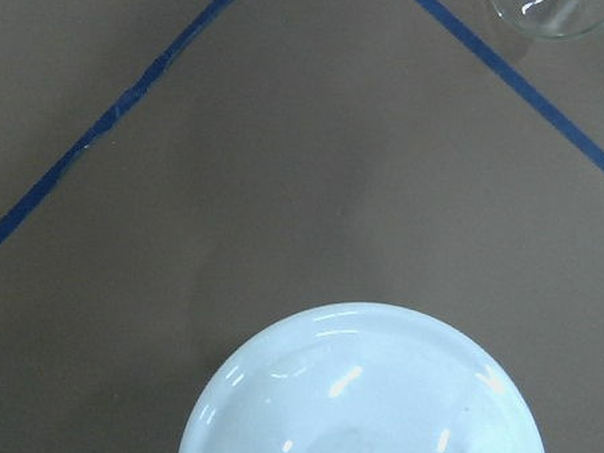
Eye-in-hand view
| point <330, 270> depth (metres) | 0.374 |
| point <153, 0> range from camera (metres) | 0.377 |
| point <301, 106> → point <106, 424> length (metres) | 0.218 |
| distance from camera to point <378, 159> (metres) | 0.378 |
